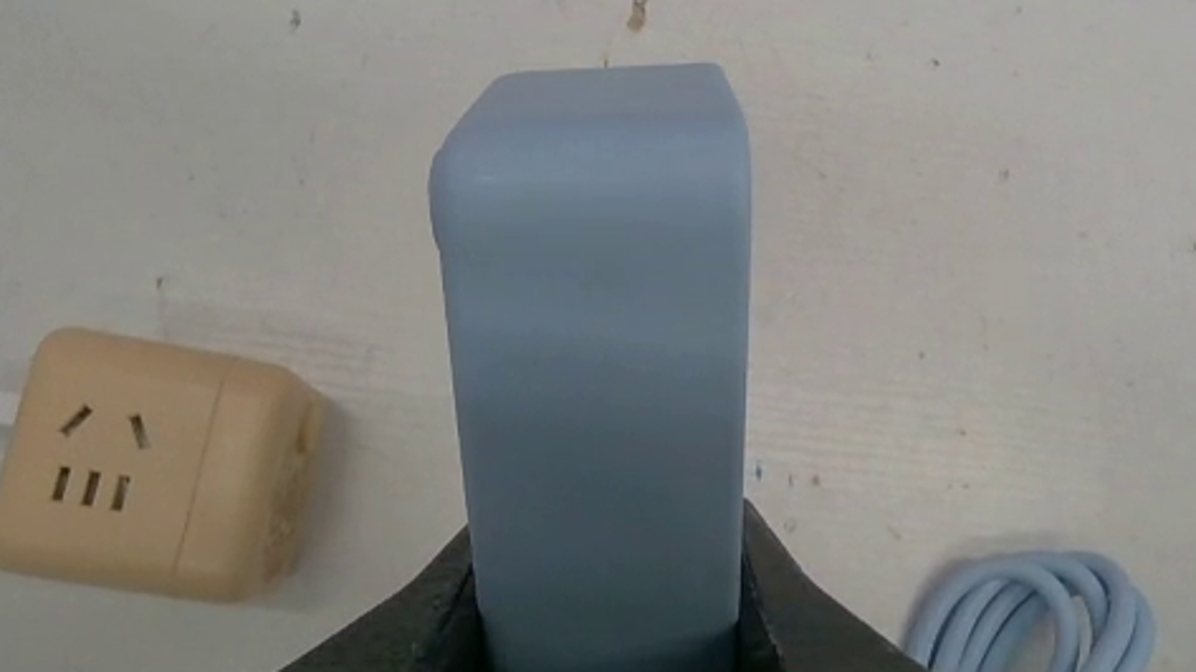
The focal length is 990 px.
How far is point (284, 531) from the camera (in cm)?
25.3
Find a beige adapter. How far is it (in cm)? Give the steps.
Pixel: (155, 466)
Opposite edges: (134, 587), (175, 348)
Size in the image = √((175 − 134)² + (587 − 348)²) = 242 px
True size ≈ 5.4 cm
Depth = focal length × true size / size in the image = 990 × 5.4 / 242 = 22.1 cm
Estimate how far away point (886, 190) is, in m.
0.329
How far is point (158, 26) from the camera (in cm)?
29.3
